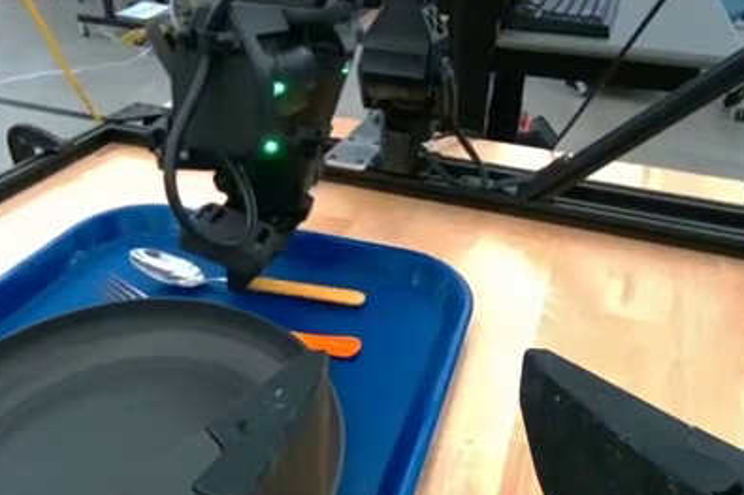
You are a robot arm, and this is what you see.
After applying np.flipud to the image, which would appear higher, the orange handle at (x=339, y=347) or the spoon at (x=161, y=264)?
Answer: The orange handle
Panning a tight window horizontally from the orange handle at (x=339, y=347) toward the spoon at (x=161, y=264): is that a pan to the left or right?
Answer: Left
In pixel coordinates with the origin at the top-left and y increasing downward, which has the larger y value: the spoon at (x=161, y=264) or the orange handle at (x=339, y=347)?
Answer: The orange handle
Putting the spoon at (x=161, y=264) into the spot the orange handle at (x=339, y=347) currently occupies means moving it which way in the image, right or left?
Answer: Right
